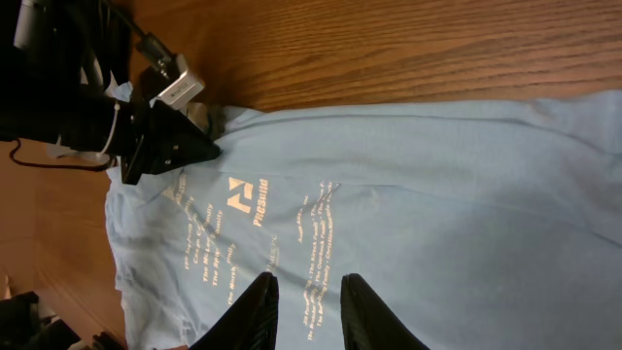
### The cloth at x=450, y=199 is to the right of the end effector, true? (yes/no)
yes

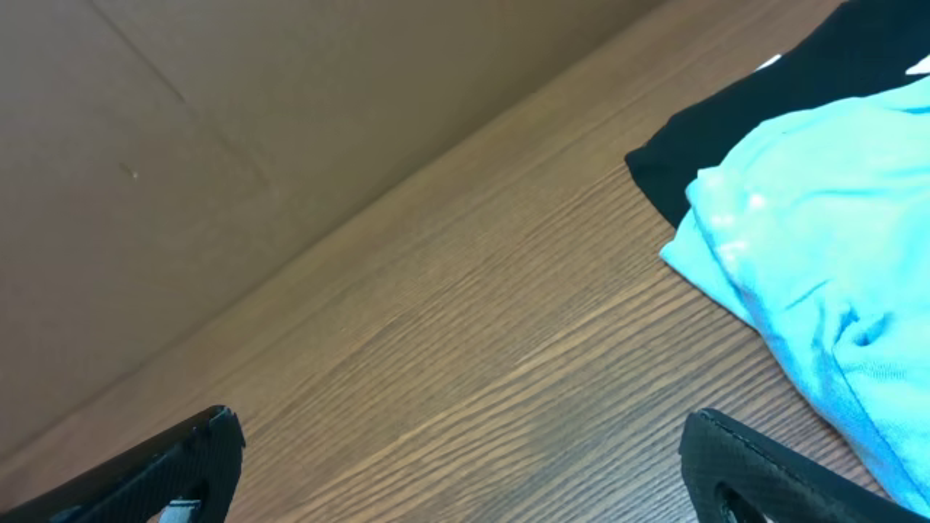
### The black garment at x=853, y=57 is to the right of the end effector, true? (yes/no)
yes

